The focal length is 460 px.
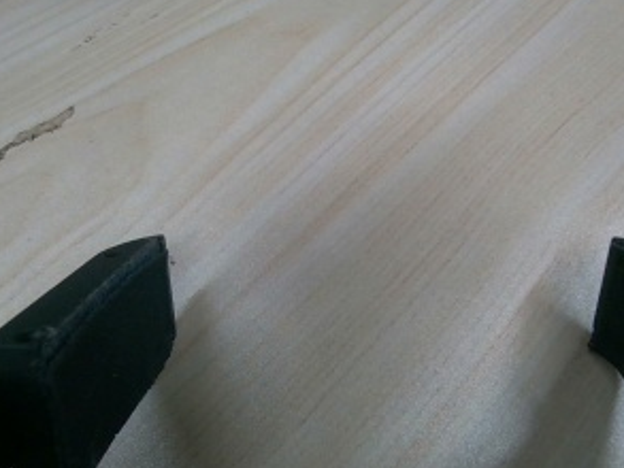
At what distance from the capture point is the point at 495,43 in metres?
0.140

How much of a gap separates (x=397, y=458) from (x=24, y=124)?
0.131 metres

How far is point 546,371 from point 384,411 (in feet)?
0.120

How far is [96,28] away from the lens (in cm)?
14.9

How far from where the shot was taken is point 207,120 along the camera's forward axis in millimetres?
132

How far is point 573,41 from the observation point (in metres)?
0.139

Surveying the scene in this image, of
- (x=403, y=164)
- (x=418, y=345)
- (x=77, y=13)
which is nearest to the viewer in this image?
(x=418, y=345)

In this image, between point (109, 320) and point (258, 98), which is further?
point (258, 98)

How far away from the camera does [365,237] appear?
114 millimetres

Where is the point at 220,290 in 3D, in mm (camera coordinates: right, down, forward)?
(-21, 13, 110)

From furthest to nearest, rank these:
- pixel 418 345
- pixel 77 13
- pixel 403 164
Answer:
1. pixel 77 13
2. pixel 403 164
3. pixel 418 345

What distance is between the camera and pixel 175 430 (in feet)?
0.322

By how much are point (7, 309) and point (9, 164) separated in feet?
0.137

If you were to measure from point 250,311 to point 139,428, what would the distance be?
0.032 metres

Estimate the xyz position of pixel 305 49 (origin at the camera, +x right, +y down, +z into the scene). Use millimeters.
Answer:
(-2, -57, 142)

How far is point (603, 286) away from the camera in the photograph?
0.272ft

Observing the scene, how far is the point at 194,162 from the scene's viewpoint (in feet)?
0.414

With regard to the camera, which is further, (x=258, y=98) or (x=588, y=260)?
(x=258, y=98)

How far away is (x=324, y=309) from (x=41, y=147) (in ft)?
0.296

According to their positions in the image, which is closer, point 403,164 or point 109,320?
point 109,320

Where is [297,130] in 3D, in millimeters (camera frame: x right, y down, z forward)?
(-4, -29, 129)

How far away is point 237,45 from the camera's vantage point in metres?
0.144
